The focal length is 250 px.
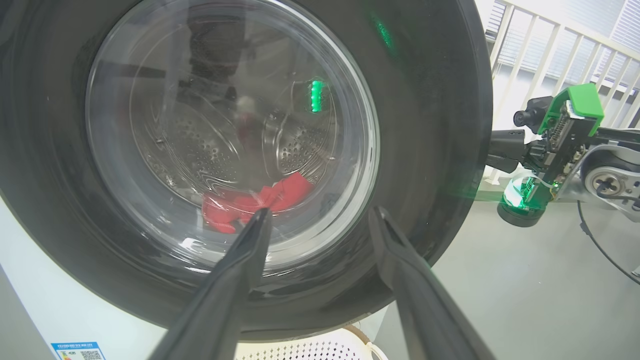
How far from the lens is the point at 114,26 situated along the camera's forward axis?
214 mm

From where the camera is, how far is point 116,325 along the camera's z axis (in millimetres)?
357

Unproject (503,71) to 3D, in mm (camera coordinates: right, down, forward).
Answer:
(1024, -689, 1326)

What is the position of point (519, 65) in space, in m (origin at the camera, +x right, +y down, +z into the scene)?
(1.105, -0.713, 1.302)

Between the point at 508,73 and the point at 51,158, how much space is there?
184.7cm

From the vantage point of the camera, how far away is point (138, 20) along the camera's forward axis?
0.728 feet

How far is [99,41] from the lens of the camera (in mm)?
214

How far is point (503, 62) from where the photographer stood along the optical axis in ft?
4.276

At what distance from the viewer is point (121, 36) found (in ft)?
0.729

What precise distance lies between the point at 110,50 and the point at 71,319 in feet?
1.239

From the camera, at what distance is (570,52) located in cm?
128.9

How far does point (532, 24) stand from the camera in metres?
1.164

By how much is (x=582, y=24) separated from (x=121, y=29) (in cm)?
203.5

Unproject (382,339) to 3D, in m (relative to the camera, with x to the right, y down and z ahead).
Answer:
(0.145, 0.351, 0.575)

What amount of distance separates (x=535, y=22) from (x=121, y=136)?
178.5 centimetres

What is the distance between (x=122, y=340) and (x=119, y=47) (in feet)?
1.397

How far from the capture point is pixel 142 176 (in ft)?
1.025

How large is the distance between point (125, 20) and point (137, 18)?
10 mm
